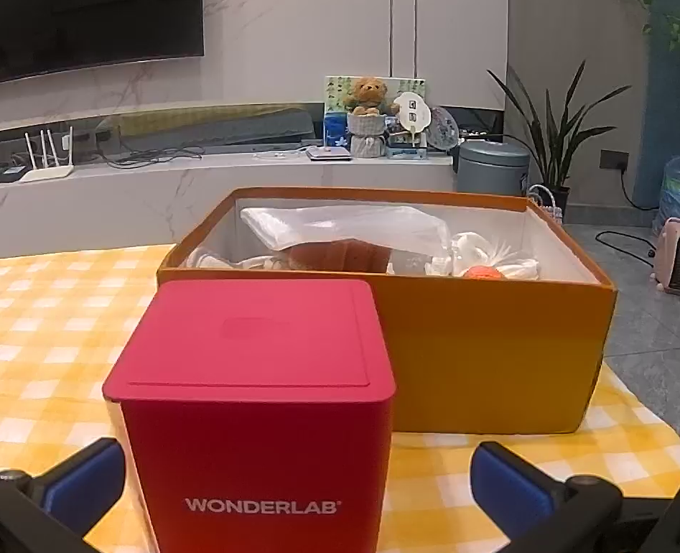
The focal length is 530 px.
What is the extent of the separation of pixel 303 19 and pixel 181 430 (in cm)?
193.9

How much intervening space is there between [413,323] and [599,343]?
5.01 inches

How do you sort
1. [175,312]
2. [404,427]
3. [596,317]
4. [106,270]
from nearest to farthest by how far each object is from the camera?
[175,312]
[596,317]
[404,427]
[106,270]

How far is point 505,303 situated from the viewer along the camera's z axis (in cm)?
31.4

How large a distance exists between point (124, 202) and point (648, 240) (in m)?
2.190

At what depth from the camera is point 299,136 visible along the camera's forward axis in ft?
6.661

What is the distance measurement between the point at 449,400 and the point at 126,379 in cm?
21.6

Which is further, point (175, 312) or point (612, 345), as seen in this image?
point (612, 345)

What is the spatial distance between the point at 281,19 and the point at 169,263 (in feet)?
5.795

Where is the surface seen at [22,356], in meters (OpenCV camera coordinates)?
(-0.288, 0.069, 0.425)

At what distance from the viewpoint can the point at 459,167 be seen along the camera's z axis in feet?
5.850

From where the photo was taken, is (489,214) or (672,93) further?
(672,93)

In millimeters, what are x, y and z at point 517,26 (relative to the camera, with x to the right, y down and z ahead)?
(733, -1026, 1950)

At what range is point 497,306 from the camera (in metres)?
0.315

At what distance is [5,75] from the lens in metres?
1.633

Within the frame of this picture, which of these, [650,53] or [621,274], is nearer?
[621,274]

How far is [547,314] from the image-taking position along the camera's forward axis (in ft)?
1.036

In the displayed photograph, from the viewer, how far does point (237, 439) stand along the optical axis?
198 mm

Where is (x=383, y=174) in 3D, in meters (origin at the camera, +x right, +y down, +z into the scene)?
(0.151, -0.354, 1.848)

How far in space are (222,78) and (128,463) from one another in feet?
6.245

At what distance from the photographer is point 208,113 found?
1.936 metres

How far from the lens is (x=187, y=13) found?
1.679 meters

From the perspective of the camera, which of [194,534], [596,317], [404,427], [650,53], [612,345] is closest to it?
[194,534]
